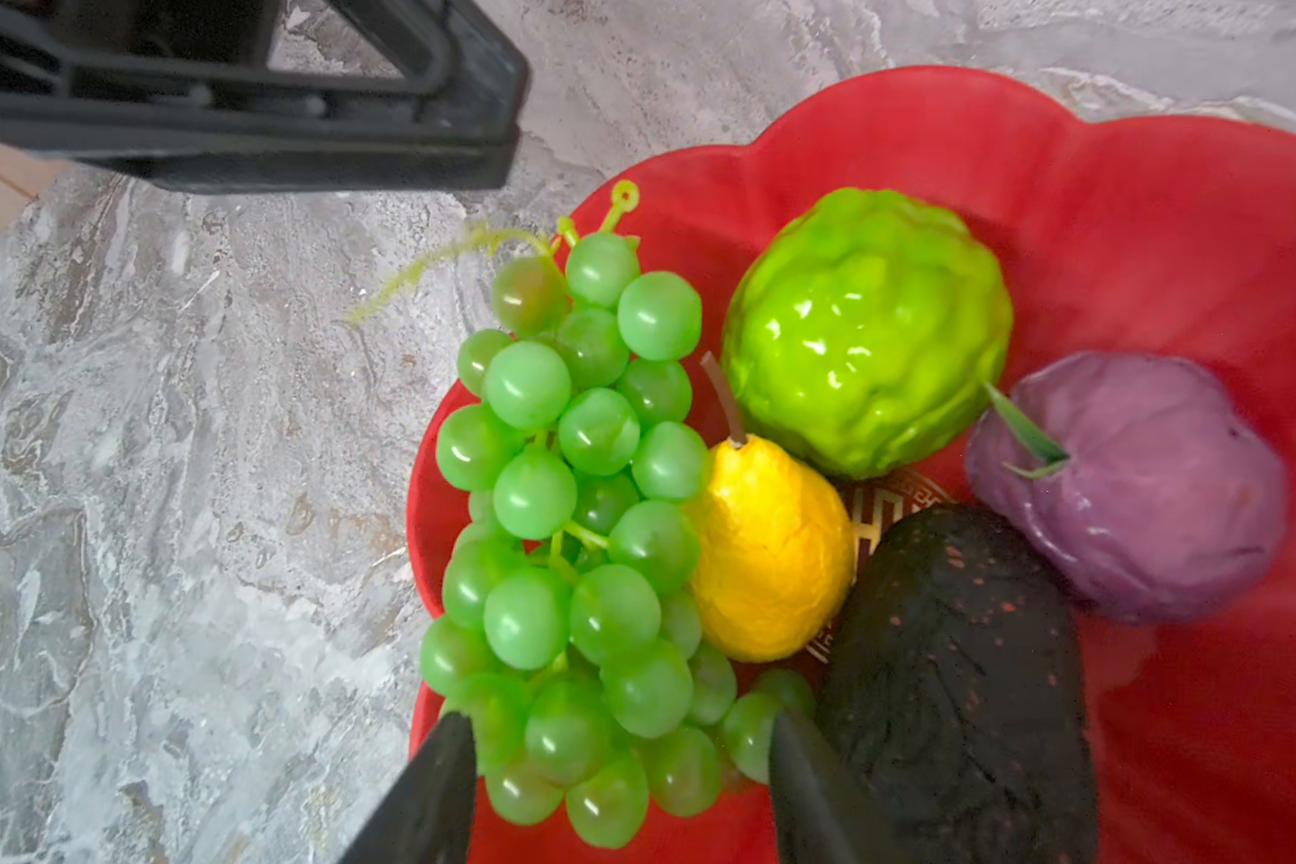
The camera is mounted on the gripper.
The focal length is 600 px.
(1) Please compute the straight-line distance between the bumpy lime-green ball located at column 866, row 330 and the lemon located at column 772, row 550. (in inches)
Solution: 2.0 inches
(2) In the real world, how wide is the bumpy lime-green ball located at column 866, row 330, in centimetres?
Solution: 6.2 centimetres
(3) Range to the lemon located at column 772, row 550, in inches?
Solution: 5.4 inches
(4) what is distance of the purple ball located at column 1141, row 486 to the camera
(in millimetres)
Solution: 120 millimetres
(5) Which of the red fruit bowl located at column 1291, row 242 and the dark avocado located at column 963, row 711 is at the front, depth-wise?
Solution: The dark avocado
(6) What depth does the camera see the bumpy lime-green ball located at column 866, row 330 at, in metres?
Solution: 0.132 metres
